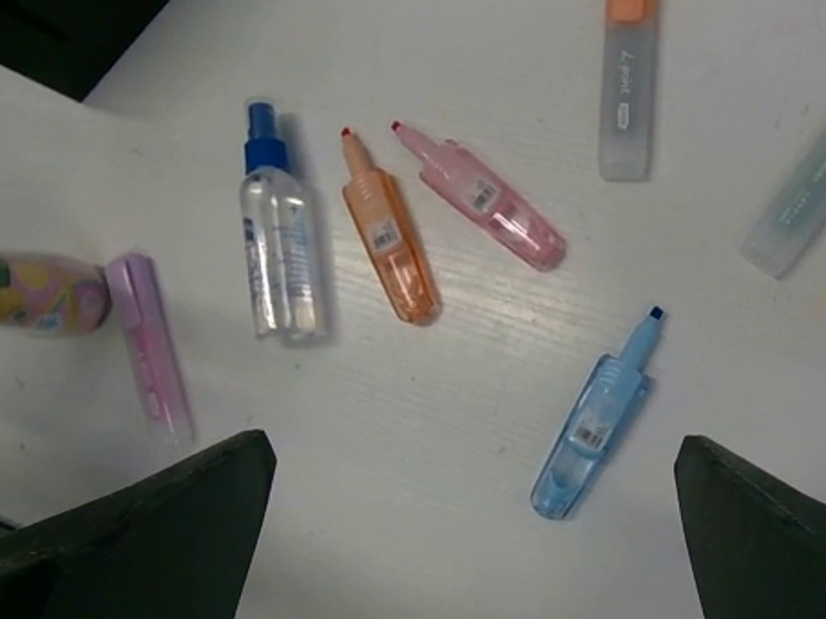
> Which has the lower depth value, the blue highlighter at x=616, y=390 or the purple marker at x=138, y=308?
the blue highlighter
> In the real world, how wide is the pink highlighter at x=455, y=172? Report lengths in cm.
2.6cm
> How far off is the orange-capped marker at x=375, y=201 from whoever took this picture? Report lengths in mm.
369mm
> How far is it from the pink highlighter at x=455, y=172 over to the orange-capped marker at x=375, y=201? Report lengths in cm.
4.5cm
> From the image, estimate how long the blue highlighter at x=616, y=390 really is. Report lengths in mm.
113mm
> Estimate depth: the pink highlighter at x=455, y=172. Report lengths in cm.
35.9cm
